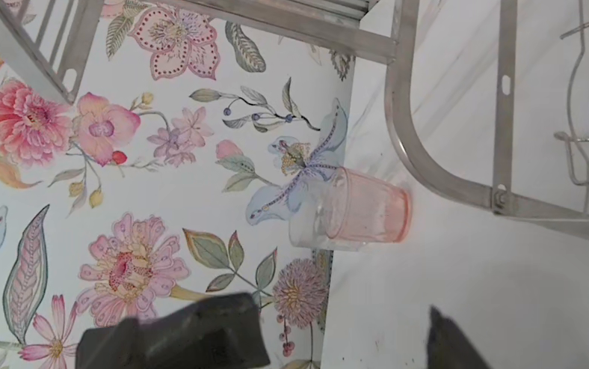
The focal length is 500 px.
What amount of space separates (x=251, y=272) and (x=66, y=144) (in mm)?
332

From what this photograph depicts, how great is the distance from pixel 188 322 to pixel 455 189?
0.592ft

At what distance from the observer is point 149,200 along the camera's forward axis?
2.555 ft

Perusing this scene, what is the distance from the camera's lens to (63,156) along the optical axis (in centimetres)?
74.7

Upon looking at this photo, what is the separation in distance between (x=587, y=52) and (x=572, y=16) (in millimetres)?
35

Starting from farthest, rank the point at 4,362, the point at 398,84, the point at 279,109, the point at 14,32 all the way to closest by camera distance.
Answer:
the point at 279,109 > the point at 4,362 > the point at 398,84 > the point at 14,32

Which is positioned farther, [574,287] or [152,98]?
[152,98]

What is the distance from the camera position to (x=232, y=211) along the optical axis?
0.81 metres

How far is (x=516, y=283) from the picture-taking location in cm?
40.1

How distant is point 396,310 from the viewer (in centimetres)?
58.3

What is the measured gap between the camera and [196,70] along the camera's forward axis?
0.81m

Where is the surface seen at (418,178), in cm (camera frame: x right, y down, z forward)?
(7.0, -0.6, 29.6)

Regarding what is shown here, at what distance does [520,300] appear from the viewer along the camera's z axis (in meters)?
0.40

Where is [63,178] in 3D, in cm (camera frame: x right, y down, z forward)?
(-34.1, -1.3, 74.6)

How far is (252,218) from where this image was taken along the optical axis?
0.82 metres

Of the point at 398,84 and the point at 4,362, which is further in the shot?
the point at 4,362

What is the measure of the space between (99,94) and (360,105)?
40.4cm

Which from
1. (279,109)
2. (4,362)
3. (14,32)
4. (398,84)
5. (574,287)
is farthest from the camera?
(279,109)

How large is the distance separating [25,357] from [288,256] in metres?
0.38

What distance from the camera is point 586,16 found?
0.35m

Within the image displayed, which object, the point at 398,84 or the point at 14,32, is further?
the point at 398,84

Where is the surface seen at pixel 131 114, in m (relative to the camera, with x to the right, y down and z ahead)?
(-0.256, -0.106, 0.776)
